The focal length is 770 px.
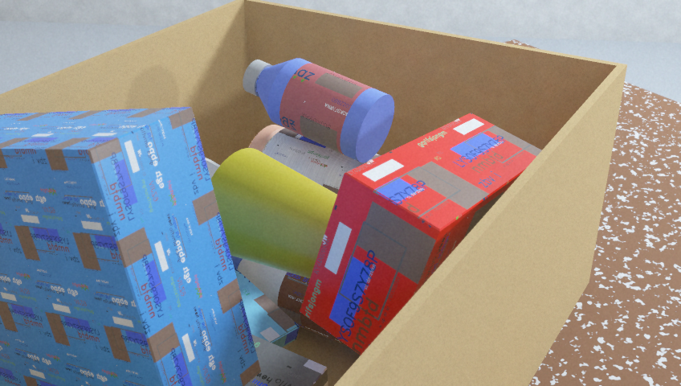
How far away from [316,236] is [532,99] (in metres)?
0.29

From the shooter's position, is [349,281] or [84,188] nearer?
[84,188]

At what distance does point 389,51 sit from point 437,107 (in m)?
0.07

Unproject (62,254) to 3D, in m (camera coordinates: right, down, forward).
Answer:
(-0.137, 0.030, 0.380)

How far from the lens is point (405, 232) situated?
42.3 centimetres

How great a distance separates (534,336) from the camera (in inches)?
23.44

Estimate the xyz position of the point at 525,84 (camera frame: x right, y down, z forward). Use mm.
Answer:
(163, -95, 678)

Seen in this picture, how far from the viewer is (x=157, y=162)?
0.36 meters

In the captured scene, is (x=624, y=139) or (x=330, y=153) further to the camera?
(x=624, y=139)

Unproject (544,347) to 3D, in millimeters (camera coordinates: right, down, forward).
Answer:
(170, 128, 641)

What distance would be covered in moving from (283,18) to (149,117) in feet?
1.44

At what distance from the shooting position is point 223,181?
1.689ft

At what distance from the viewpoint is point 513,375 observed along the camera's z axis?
0.57 m

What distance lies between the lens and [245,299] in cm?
61.8

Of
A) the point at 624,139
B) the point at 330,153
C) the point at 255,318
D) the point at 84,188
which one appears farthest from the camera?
the point at 624,139

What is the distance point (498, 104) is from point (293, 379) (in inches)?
12.68

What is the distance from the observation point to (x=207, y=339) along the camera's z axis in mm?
396

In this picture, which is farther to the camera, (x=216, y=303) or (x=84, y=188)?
(x=216, y=303)

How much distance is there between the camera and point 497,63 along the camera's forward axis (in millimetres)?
683

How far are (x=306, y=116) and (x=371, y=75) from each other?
0.16 metres

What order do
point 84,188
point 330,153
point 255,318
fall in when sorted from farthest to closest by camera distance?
point 330,153, point 255,318, point 84,188

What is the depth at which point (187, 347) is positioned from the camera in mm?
385

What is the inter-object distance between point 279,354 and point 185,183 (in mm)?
211
